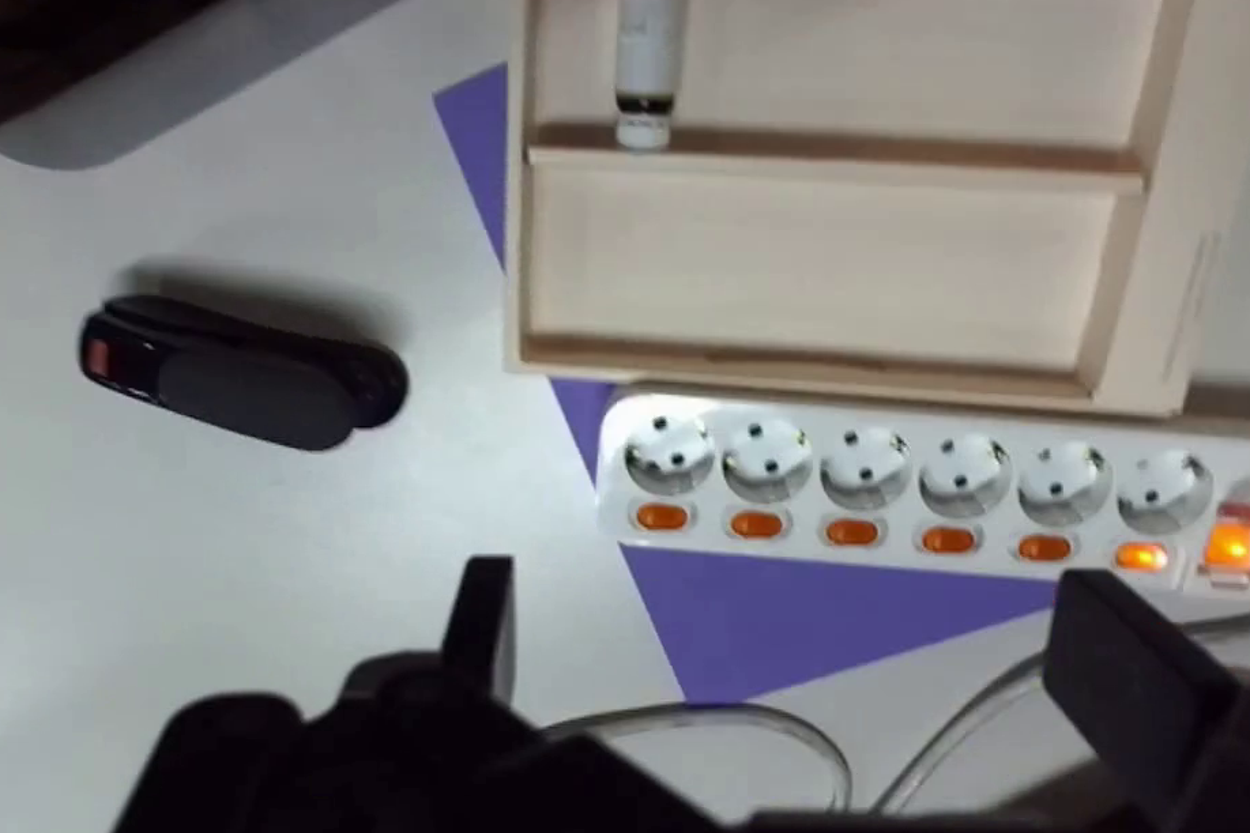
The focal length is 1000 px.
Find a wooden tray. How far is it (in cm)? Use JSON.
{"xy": [918, 226], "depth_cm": 41.1}
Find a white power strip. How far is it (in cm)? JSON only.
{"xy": [1185, 502], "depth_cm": 44.6}
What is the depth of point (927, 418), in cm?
42.4
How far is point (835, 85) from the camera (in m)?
0.38
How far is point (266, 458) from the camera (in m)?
0.48
